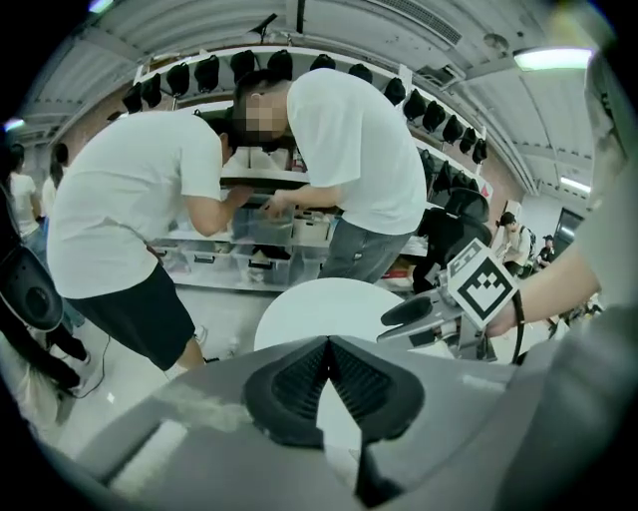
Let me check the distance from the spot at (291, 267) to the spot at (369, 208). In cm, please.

80.6 centimeters.

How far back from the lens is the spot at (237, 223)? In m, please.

0.843 meters.

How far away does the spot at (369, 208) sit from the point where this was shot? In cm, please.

47.2 centimeters.

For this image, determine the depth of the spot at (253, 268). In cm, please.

104.0 centimeters.

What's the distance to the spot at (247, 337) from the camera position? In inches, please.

36.0 inches.

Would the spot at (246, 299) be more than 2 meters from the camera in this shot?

No.

